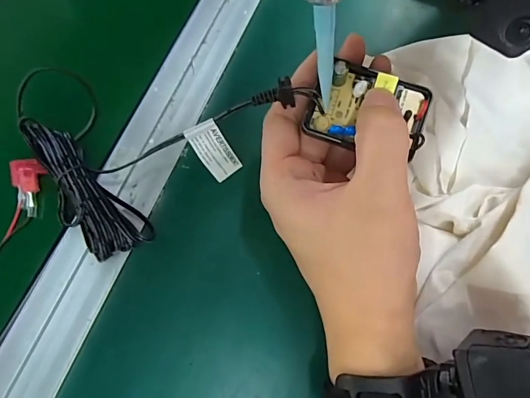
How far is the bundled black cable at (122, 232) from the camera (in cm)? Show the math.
Edges: (16, 101), (323, 110)
Real span ≈ 18.2 cm
Span in pixels = √((323 − 16)² + (110 − 101)²) = 307 px
Focal length ≈ 390 px
Depth = focal length × real span / span in pixels = 390 × 18.2 / 307 = 23.1 cm
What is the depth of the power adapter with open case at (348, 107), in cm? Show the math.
Edges: (308, 105), (424, 142)
Real span ≈ 6.2 cm
Span in pixels = √((424 − 308)² + (142 − 105)²) = 122 px
Depth = focal length × real span / span in pixels = 390 × 6.2 / 122 = 19.8 cm
